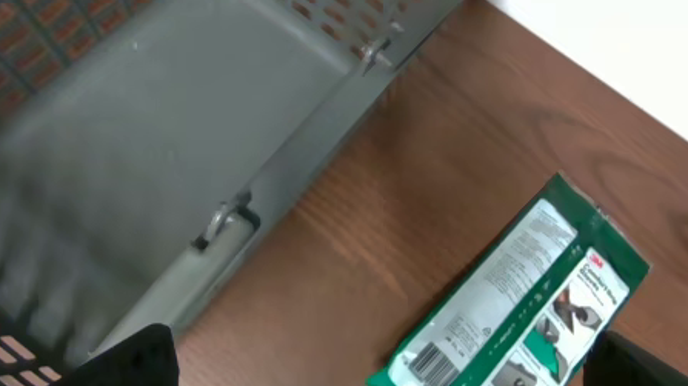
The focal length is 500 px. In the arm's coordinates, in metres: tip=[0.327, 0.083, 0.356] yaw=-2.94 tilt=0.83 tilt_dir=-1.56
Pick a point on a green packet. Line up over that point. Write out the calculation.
Green packet: at (473, 379)
Going straight down, the gripper lands at: (295, 365)
Offset right in the picture ≈ 0.148 m
Offset up in the picture ≈ -0.010 m
Picture right, in the arm's axes = (cos(yaw), sin(yaw)) = (cos(-2.94), sin(-2.94)) = (-0.980, -0.200)
Picture up, in the arm's axes = (-sin(yaw), cos(yaw)) = (0.200, -0.980)
Move = offset right × picture right + offset up × picture up = 0.148 × (-0.980, -0.200) + (-0.010) × (0.200, -0.980) = (-0.147, -0.020) m
Target = tip + move = (0.327, 0.083) + (-0.147, -0.020) = (0.180, 0.063) m
Distance to move = √((-0.147)² + (-0.020)²) = 0.148 m
Lined up already (within 0.02 m)? 0.148 ≥ 0.02, so no
